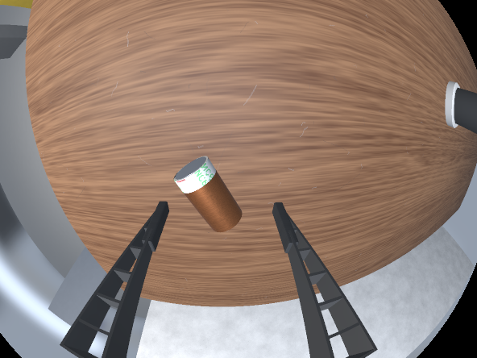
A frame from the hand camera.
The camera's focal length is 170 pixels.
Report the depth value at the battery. about 0.127 m
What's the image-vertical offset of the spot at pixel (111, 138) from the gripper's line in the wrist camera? 0.039 m up
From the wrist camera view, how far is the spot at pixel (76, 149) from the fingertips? about 0.175 m
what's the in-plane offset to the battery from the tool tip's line 0.009 m to the left / 0.003 m up
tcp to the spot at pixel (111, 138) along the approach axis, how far about 0.047 m
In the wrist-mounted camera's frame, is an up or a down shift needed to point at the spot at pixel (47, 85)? up
